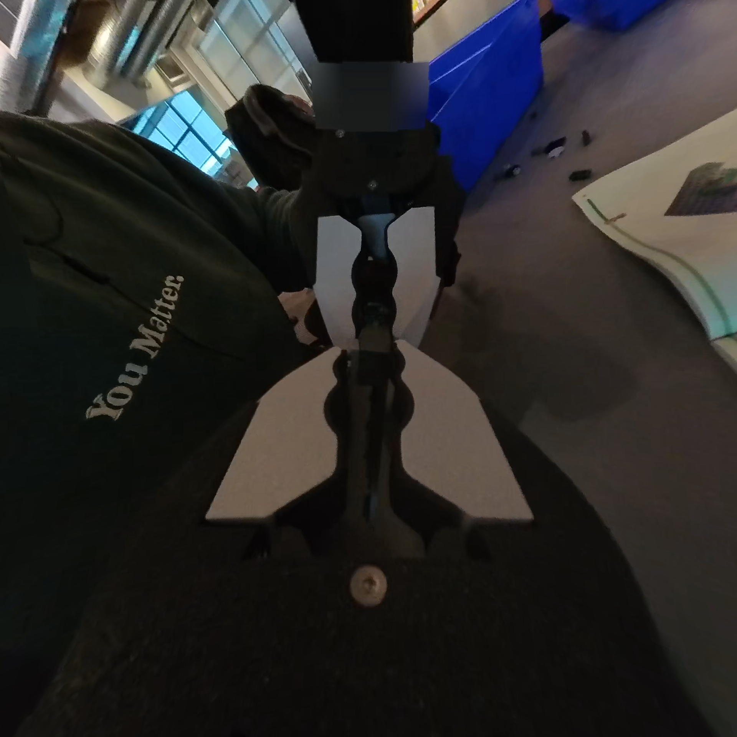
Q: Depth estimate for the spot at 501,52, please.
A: About 36.9 centimeters.
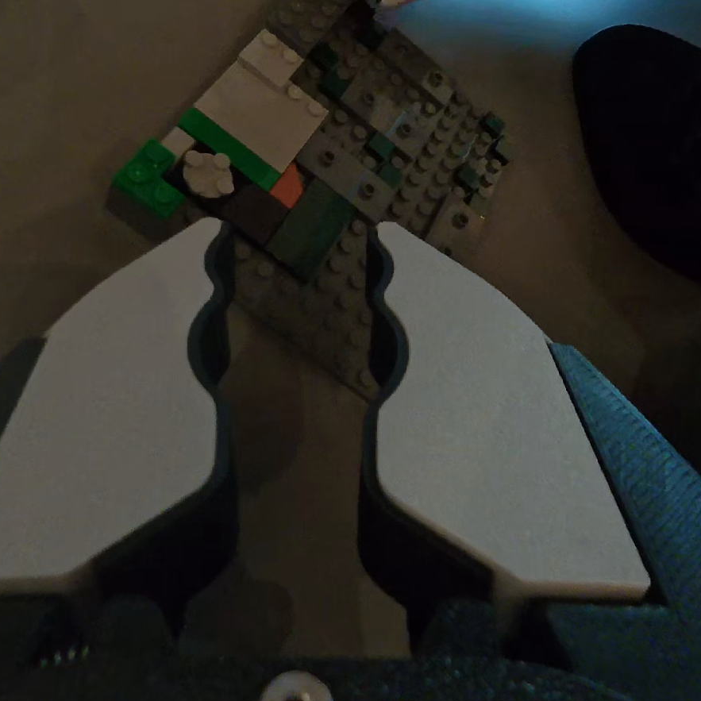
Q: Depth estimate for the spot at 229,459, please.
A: About 7.7 centimeters.
